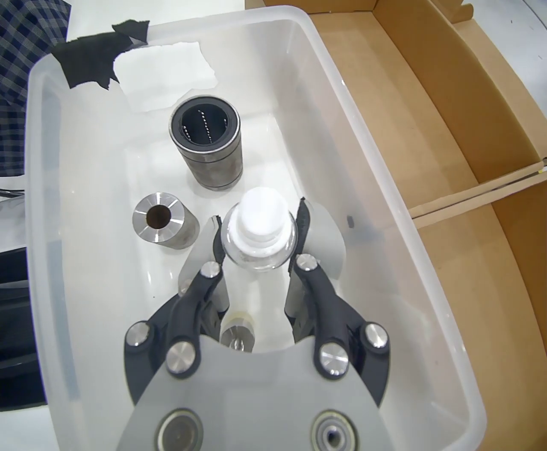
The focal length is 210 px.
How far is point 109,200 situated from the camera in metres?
0.193

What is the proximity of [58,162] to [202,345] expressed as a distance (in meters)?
0.173

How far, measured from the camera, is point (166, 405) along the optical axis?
47 mm

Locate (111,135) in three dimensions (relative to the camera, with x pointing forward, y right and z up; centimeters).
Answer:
(20.1, -15.6, 8.0)

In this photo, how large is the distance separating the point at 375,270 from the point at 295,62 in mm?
171

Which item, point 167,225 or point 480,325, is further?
point 480,325

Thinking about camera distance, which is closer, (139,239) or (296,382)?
(296,382)

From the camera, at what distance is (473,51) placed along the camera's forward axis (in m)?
0.192

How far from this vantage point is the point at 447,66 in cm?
22.0

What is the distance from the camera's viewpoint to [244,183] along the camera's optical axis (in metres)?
0.212

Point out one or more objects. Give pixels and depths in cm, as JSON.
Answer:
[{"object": "translucent plastic bin", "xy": [376, 179], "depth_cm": 11.5}]

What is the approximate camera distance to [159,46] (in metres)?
0.137

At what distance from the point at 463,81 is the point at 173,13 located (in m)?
0.385

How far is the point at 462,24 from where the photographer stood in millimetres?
321

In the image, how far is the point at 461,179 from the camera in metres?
0.224

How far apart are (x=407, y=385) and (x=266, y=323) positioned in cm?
11.3

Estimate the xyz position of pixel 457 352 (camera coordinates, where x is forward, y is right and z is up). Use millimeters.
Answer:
(94, 99, -71)

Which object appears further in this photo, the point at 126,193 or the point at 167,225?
the point at 126,193
